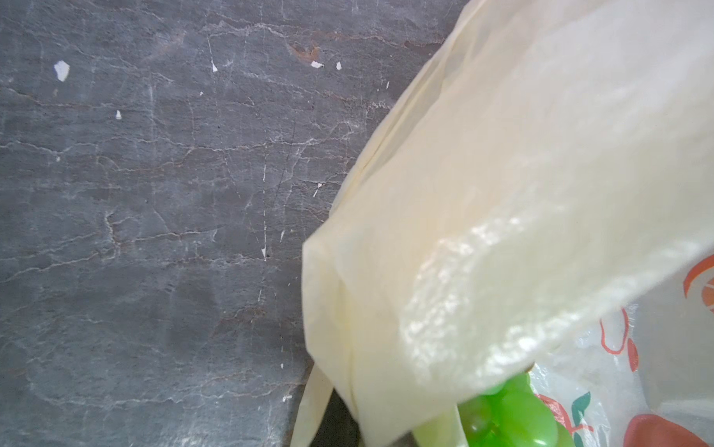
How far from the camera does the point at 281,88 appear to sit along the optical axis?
158 mm

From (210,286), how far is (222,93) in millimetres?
101

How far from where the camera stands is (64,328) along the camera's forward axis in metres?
0.12

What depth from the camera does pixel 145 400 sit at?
0.12 metres

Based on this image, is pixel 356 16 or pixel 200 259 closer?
pixel 200 259

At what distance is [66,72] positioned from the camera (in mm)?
137

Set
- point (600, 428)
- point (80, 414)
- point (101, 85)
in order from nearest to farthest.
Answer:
1. point (80, 414)
2. point (101, 85)
3. point (600, 428)

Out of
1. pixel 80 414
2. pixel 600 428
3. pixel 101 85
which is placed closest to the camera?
pixel 80 414

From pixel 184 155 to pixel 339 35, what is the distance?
118 millimetres

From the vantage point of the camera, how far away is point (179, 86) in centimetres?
14.7

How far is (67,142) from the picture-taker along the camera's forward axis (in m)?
0.13

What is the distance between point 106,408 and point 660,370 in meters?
0.31

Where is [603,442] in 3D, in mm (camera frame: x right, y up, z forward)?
(154, -127, 162)

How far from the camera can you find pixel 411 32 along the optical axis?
181 millimetres

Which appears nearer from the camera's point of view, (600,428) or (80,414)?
(80,414)

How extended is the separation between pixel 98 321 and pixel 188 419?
0.195 ft

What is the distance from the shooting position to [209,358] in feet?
0.43

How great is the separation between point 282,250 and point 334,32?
0.14m

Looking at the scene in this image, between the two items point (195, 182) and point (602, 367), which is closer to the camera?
point (195, 182)

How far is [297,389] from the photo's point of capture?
0.14m

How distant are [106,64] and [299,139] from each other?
0.348ft

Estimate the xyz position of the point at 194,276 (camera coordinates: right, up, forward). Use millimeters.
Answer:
(-82, -25, 135)

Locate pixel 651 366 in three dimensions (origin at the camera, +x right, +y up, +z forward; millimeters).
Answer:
(196, -89, 171)
